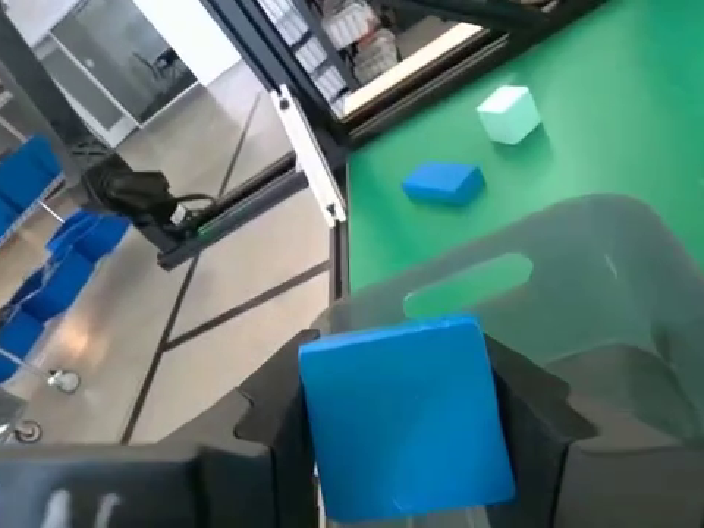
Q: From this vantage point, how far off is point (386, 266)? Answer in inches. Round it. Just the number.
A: 13
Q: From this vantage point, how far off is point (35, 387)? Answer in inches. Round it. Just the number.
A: 103
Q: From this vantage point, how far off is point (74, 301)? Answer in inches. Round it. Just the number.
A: 111
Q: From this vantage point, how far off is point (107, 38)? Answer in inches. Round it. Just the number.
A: 181
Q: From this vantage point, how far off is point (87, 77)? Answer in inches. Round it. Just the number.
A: 182
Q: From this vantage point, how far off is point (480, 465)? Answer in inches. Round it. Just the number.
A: 3
